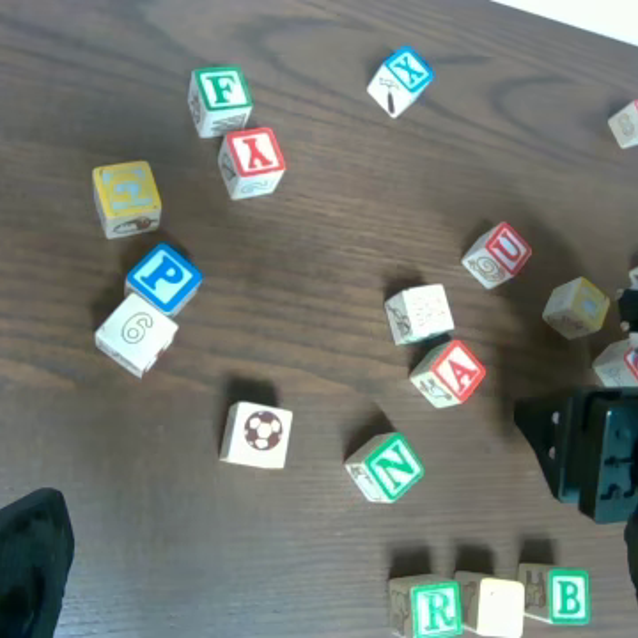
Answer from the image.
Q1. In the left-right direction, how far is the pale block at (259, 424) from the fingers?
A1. Close to 45 millimeters left.

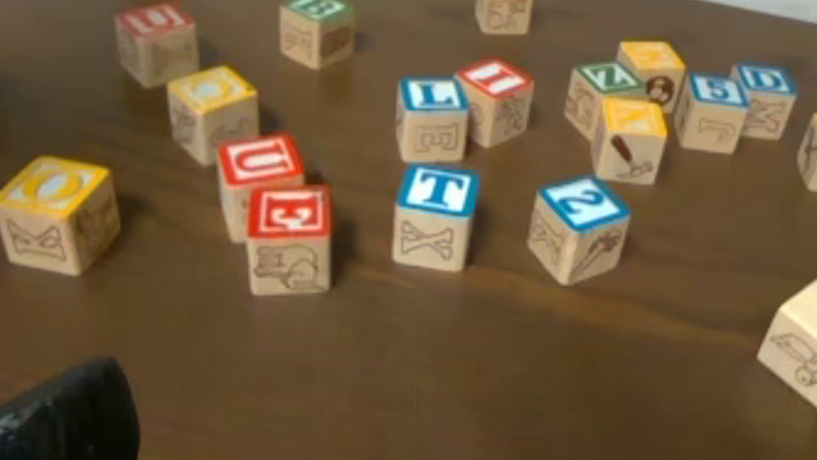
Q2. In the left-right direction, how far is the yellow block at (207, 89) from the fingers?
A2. Close to 144 millimeters left.

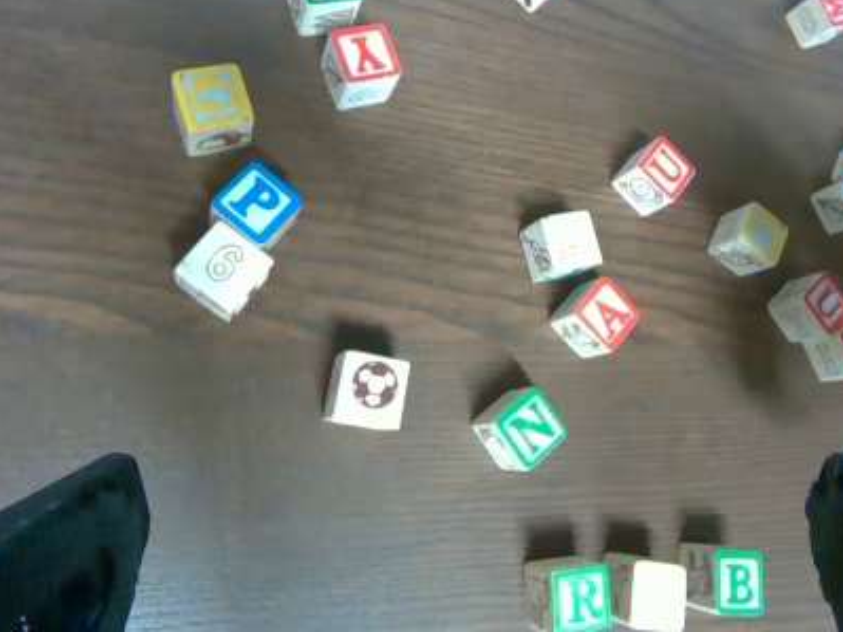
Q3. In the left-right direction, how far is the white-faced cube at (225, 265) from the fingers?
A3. Close to 106 millimeters left.

